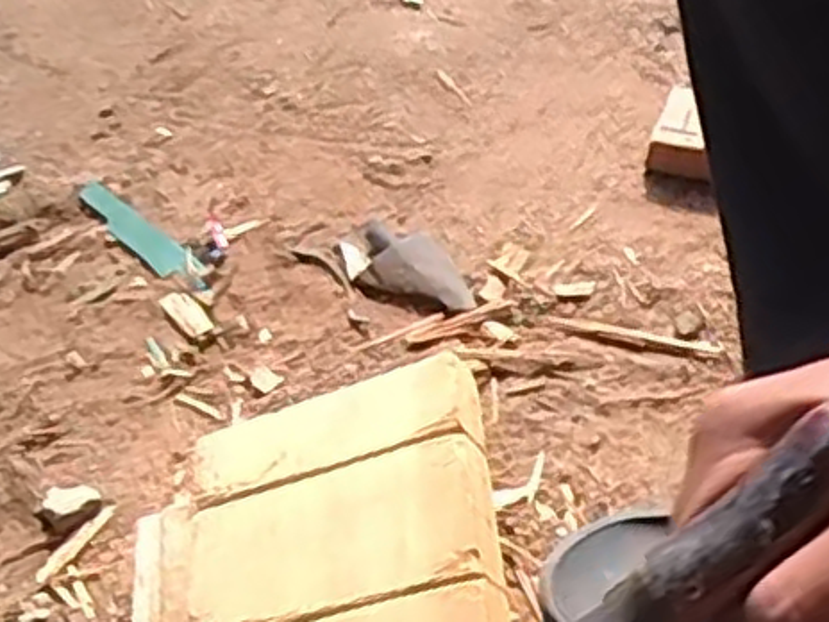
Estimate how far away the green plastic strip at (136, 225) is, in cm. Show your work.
Opposite edges: (84, 184), (186, 273)
Real size: about 9.2 cm
Size in pixels = sqrt((186 - 84)^2 + (273 - 184)^2) = 135 px
Focal length: about 1080 px
Distance from the camera = focal length * real size / size in pixels = 1080 * 9.2 / 135 = 73.6 cm
